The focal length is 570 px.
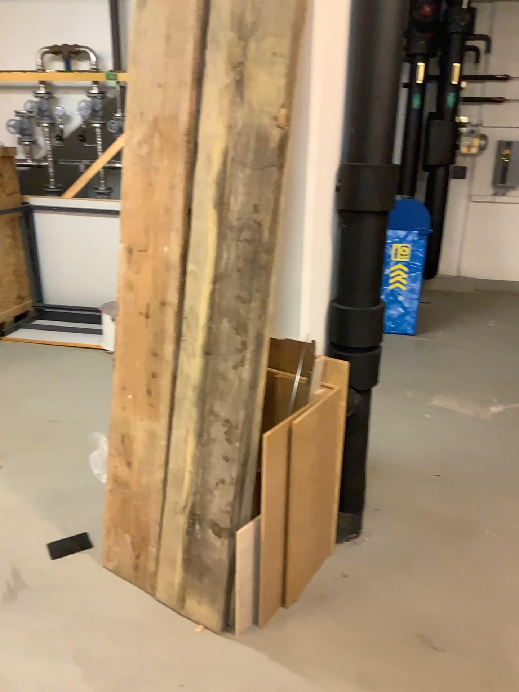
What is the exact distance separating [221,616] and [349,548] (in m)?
0.62

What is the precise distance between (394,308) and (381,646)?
319 centimetres

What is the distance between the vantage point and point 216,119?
160 cm

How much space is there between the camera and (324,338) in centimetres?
203

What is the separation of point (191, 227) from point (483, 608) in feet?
5.24

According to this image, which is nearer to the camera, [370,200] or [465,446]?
[370,200]

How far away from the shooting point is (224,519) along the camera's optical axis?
69.8 inches

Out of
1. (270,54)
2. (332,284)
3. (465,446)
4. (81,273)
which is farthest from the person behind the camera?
(81,273)

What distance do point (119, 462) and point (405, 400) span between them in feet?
6.77

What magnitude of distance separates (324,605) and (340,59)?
182 centimetres

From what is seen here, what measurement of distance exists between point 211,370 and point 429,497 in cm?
139

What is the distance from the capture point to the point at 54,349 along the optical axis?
4203 millimetres

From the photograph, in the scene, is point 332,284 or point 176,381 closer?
point 176,381

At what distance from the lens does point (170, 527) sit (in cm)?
188

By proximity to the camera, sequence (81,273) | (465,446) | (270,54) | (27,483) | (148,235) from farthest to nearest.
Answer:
(81,273) → (465,446) → (27,483) → (148,235) → (270,54)

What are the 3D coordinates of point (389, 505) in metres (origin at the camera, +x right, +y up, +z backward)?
(0.57, -0.73, -2.51)

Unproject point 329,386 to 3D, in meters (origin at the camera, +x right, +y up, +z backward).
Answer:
(0.25, -0.17, -1.98)

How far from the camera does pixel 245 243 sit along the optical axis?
5.21 feet

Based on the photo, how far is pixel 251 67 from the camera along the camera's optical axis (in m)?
1.50

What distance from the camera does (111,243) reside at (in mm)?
4543

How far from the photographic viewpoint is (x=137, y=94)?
1.74 metres

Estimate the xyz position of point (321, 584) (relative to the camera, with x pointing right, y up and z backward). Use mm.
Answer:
(227, -879, -2055)
